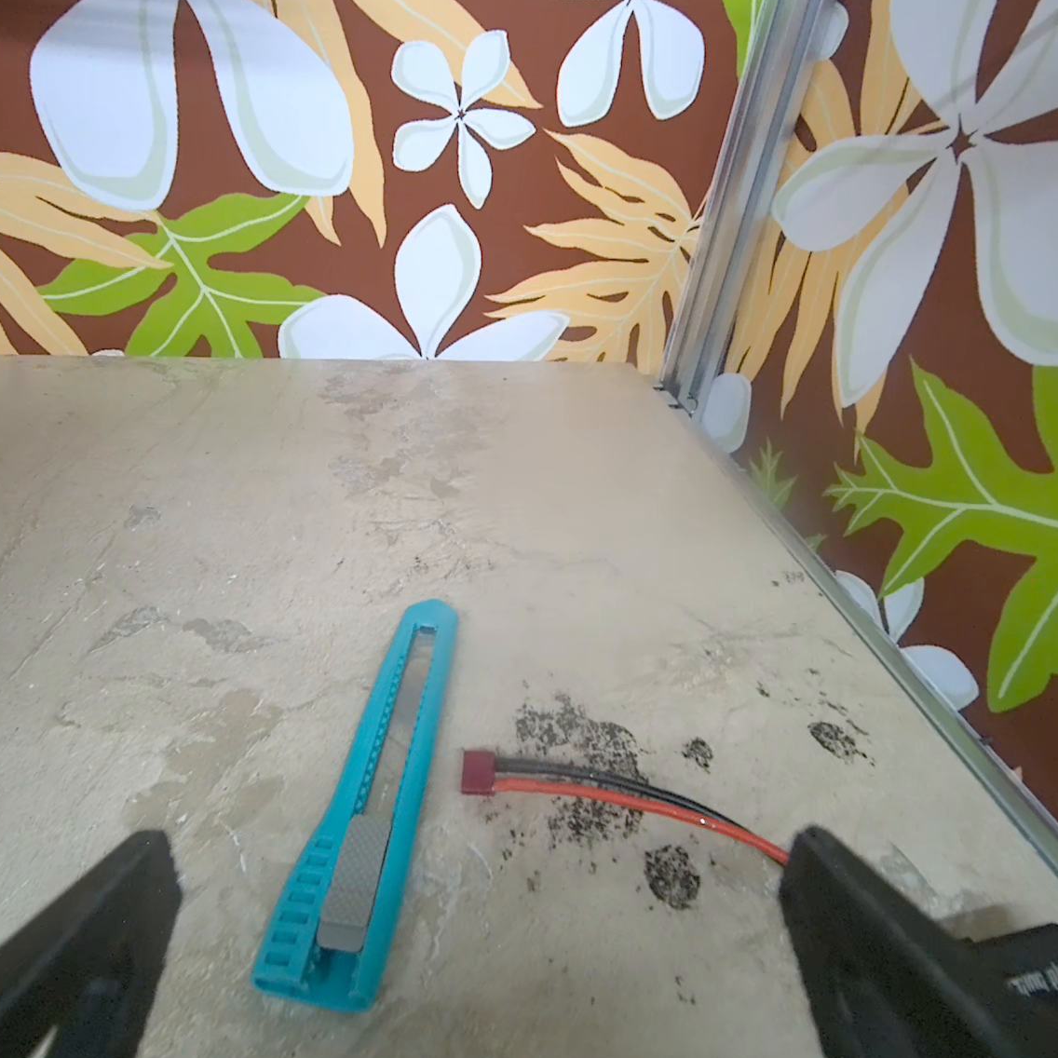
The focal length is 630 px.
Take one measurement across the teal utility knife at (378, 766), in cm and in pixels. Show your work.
True size ≈ 13.8 cm
Edges: (308, 1003), (429, 600)
Size in the image = √((429 - 308)² + (1003 - 600)²) = 421 px
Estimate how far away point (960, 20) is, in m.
0.317
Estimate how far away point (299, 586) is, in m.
0.288
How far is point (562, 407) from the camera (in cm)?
45.0
